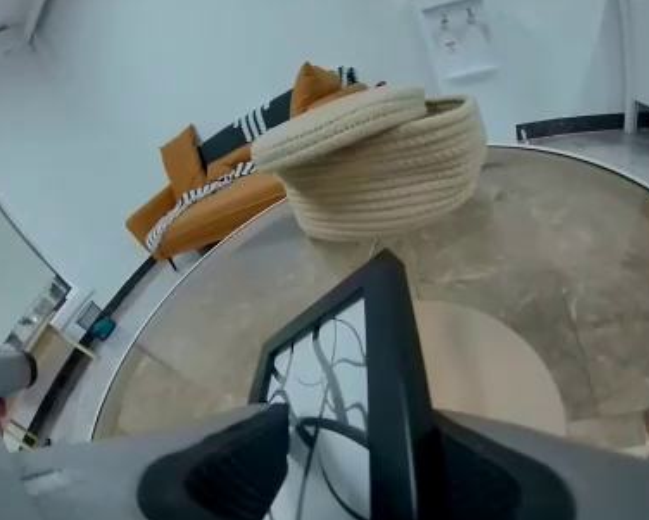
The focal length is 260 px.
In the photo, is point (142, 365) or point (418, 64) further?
point (418, 64)

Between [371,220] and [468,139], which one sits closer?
[468,139]

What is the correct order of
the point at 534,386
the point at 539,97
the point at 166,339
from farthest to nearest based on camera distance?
1. the point at 539,97
2. the point at 166,339
3. the point at 534,386

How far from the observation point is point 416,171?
0.177 metres

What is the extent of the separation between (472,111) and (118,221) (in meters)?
3.099

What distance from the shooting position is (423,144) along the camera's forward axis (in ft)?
0.531

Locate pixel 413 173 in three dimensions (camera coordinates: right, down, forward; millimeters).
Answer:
(63, -63, 179)

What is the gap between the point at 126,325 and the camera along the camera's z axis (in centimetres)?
176.7

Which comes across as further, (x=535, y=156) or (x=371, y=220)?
(x=535, y=156)

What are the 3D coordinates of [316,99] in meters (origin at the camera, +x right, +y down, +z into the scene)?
(-0.037, -0.598, 0.904)

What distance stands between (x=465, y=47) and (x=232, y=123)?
1.461m

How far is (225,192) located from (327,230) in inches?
49.73

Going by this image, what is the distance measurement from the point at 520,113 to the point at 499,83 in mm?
403

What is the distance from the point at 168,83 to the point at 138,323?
172.2 centimetres

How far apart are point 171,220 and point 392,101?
1.758 m

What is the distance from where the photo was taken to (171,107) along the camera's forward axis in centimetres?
171.1

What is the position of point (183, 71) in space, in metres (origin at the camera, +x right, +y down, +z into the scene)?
(-0.976, -1.289, 1.502)

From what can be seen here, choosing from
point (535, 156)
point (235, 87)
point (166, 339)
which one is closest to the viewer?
point (535, 156)

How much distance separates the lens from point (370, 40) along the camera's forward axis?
1.131 metres

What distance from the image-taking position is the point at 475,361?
344mm

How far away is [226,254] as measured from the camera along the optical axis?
16.42 inches

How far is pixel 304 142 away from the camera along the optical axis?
16.8 cm

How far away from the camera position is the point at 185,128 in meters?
1.801
